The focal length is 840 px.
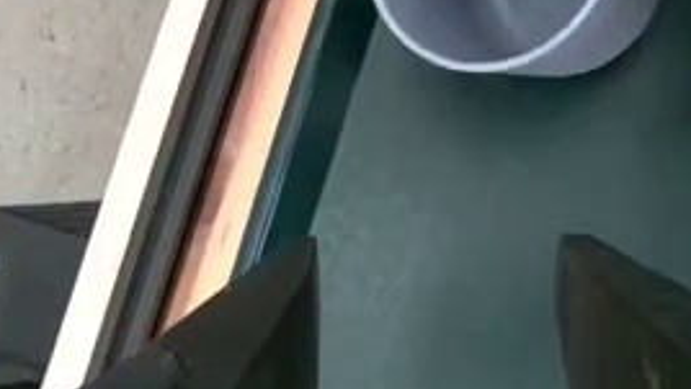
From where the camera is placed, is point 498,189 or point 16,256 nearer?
point 498,189

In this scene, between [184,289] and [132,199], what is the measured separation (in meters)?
0.046

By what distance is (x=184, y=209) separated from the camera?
14.66 inches

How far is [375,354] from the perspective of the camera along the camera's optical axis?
13.89 inches

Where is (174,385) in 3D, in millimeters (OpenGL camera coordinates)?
(-14, -15, -68)

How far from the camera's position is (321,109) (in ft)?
1.186

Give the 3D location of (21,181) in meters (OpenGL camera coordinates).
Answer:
(-0.526, 0.023, -1.373)

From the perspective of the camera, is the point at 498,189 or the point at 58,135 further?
the point at 58,135

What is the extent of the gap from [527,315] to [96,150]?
111.2cm

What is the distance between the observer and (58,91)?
1.373 metres

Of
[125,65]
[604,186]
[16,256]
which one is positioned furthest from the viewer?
[125,65]

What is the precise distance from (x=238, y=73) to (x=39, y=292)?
0.485 metres

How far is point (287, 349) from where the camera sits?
0.081 meters

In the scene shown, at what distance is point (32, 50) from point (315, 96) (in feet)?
3.848

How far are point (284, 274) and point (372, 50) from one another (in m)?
0.288

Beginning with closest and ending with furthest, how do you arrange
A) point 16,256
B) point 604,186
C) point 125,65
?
point 604,186 < point 16,256 < point 125,65

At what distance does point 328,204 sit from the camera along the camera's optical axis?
0.366 m

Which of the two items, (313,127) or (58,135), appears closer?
(313,127)

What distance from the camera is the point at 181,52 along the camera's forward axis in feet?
1.228

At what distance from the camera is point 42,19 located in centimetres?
139.5

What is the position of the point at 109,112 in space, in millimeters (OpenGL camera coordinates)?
(-378, 134, -1343)

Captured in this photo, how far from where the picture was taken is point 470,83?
0.358 metres

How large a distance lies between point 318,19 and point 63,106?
110.6 cm
